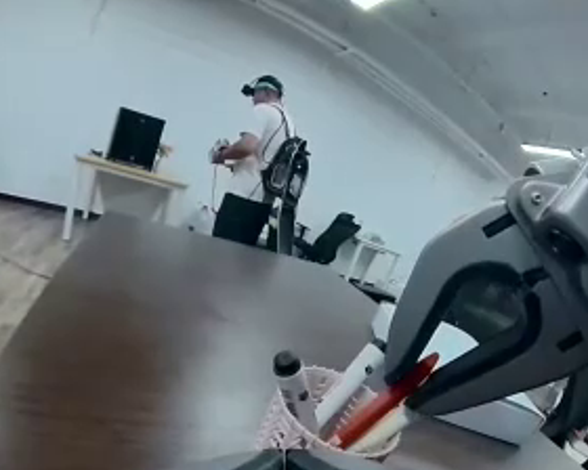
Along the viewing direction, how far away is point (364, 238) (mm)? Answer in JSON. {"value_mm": 4561}
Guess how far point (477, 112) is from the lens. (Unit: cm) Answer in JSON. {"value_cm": 478.8}
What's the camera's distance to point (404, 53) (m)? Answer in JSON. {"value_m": 4.117}
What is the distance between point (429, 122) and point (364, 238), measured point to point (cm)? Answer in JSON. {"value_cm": 215.0}
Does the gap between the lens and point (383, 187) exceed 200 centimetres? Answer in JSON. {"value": true}
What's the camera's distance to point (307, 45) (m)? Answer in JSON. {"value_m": 3.825}
